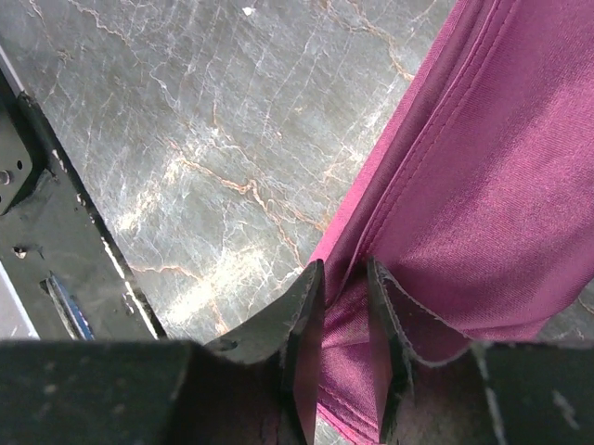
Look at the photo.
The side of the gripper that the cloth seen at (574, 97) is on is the right.
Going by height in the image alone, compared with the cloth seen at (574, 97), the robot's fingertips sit lower.
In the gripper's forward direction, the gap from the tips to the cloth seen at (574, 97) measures 1.1 inches.
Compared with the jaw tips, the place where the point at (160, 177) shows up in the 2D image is higher.
